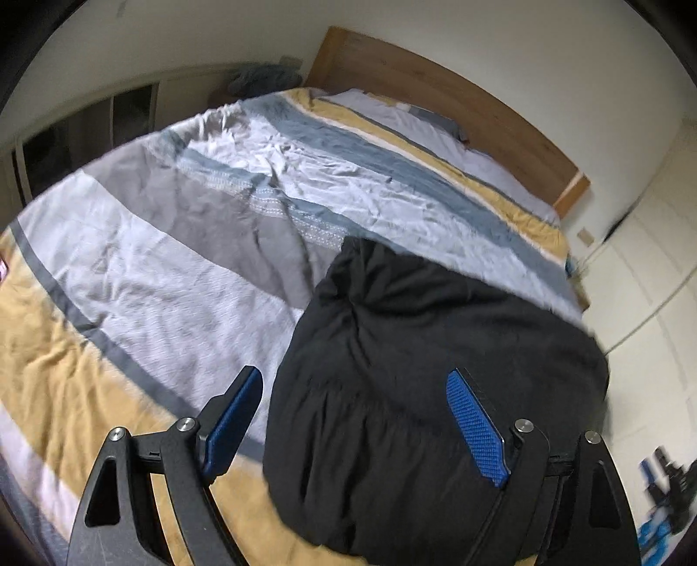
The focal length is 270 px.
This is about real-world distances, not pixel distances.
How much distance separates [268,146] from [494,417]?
0.756 metres

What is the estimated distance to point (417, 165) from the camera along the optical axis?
3.180 feet

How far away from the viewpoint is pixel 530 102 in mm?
990

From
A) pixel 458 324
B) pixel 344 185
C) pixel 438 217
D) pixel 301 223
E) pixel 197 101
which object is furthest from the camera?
pixel 197 101

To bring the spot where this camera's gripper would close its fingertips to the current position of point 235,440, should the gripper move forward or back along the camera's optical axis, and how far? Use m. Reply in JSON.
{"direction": "back", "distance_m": 0.056}

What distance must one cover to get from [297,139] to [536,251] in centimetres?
111.5

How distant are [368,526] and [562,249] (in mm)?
1519

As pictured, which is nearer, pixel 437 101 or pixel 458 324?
pixel 458 324

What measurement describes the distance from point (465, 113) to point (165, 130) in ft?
4.839

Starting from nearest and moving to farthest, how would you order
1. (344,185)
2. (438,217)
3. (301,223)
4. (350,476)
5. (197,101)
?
(350,476) → (301,223) → (344,185) → (438,217) → (197,101)

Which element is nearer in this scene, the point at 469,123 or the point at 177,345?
the point at 177,345

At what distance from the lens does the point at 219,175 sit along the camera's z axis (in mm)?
472

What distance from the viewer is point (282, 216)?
1.514 feet

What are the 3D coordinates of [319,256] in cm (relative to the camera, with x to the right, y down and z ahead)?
(-5.7, -6.8, 44.5)

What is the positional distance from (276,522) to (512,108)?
73.35 inches

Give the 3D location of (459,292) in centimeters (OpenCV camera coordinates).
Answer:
(10.8, -0.5, 26.0)

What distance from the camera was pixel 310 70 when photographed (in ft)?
3.967

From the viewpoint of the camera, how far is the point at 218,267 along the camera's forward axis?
34.5 cm

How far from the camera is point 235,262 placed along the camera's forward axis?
0.363 m

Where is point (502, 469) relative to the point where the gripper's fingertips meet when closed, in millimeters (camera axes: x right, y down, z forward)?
(42, 13, -76)

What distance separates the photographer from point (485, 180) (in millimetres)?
1126

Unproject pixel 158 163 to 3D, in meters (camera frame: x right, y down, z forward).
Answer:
(-0.421, -0.288, 0.410)

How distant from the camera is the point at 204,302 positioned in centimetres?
30.6

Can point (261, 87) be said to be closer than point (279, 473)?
No

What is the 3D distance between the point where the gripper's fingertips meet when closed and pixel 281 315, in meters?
0.234

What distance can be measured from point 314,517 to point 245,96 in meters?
1.728

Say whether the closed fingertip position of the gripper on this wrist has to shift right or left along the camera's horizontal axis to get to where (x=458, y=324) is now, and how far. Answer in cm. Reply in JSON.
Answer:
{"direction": "right", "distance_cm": 10.7}
